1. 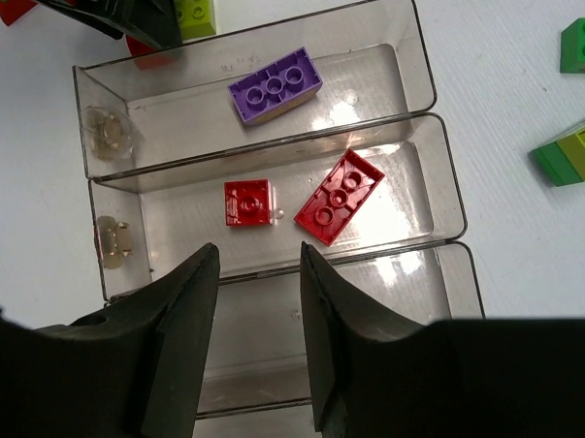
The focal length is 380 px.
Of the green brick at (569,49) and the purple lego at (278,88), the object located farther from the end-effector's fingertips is the green brick.
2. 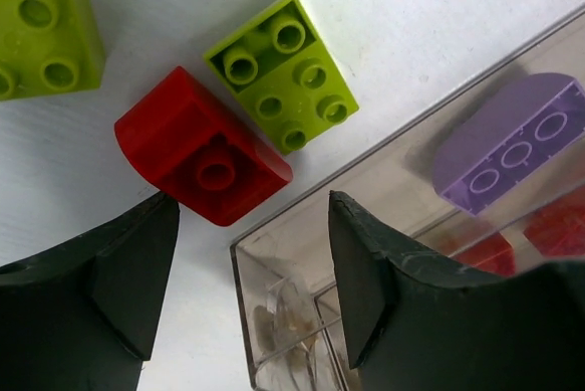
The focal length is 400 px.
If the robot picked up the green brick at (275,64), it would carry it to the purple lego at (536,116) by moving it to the right in the frame.
